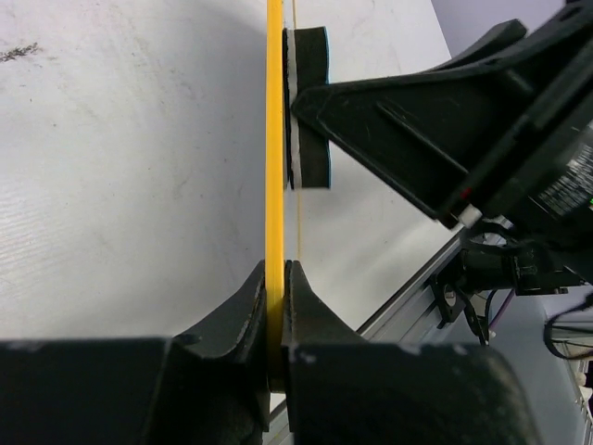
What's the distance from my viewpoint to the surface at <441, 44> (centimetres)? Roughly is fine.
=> 66cm.
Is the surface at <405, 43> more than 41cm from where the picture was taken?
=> Yes.
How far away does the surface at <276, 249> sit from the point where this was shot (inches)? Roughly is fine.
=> 5in.
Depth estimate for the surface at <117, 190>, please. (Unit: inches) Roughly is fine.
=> 9in.
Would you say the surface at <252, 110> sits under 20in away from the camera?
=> Yes.
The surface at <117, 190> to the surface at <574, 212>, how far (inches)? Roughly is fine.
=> 10in.
